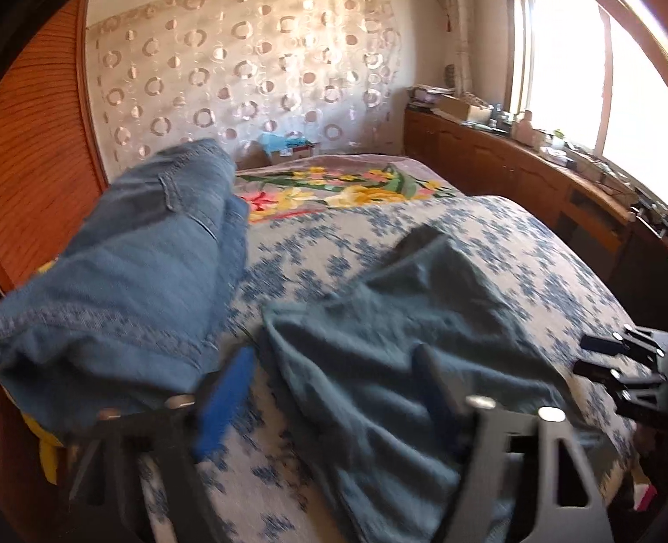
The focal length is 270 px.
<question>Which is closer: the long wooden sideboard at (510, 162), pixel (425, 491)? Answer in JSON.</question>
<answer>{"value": "pixel (425, 491)"}</answer>
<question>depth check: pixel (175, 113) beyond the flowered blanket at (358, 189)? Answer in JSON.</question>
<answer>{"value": true}</answer>
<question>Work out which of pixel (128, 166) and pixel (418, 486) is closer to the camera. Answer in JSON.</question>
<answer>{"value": "pixel (418, 486)"}</answer>
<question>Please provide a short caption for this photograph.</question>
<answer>Robot grippers over clothes on a bed</answer>
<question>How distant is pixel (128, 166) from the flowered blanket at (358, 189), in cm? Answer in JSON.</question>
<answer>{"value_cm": 162.8}</answer>
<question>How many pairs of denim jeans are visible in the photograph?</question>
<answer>One pair</answer>
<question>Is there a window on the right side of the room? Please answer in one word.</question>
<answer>Yes</answer>
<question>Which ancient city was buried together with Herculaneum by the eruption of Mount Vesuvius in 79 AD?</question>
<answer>Pompeii</answer>
